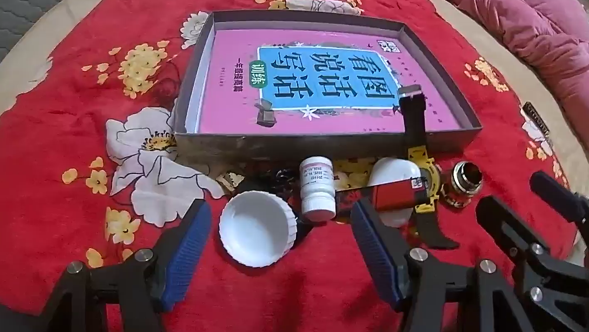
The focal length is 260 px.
Prompt: Please report the distance between the lens and the red flowered cloth.
Response: about 7.0 inches

Prompt: How about the white pill bottle, does it exceed 2.3 inches across? True or false?
Response: false

Prompt: Now determine: the white pill bottle or the box, which is farther from the camera?
Response: the box

Prompt: I'd like the real length of the white pill bottle, please.
Response: about 2.0 inches

Prompt: Find the distance between the box at <294, 86> and the red flowered cloth at <71, 173>.
Response: about 9.7 inches

